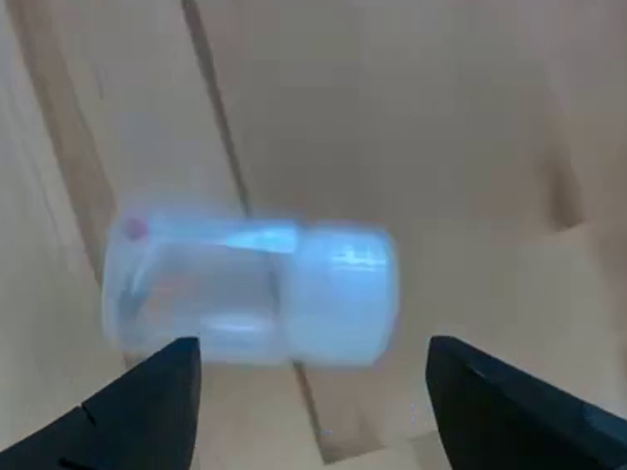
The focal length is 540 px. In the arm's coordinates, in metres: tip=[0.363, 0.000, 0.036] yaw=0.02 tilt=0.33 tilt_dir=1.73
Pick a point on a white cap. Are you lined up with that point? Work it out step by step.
White cap: pixel (339, 280)
Going straight down, the gripper lands at: (323, 340)
Error right in the picture ≈ 0.004 m
Error up in the picture ≈ 0.017 m
Picture right, in the arm's axes = (cos(yaw), sin(yaw)) = (cos(0.02), sin(0.02)) = (1.000, 0.020)
Picture up, in the arm's axes = (-sin(yaw), cos(yaw)) = (-0.020, 1.000)
Move = error right × picture right + error up × picture up = 0.004 × (1.000, 0.020) + 0.017 × (-0.020, 1.000) = (0.004, 0.017) m
New position = tip + move = (0.363, 0.000) + (0.004, 0.017) = (0.367, 0.017) m
Length of the move = √(0.004² + 0.017²) = 0.017 m
Lined up (within 0.02 m)? 0.017 < 0.02, so yes
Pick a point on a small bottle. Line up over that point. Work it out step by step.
Small bottle: pixel (273, 287)
Going straight down, the gripper lands at: (323, 340)
Error right in the picture ≈ -0.014 m
Error up in the picture ≈ 0.014 m
Picture right, in the arm's axes = (cos(yaw), sin(yaw)) = (cos(0.02), sin(0.02)) = (1.000, 0.020)
Picture up, in the arm's axes = (-sin(yaw), cos(yaw)) = (-0.020, 1.000)
Move = error right × picture right + error up × picture up = -0.014 × (1.000, 0.020) + 0.014 × (-0.020, 1.000) = (-0.014, 0.014) m
New position = tip + move = (0.363, 0.000) + (-0.014, 0.014) = (0.349, 0.014) m
Length of the move = √((-0.014)² + 0.014²) = 0.01980 m
Lined up already (within 0.02 m)? 0.01980 < 0.02, so yes
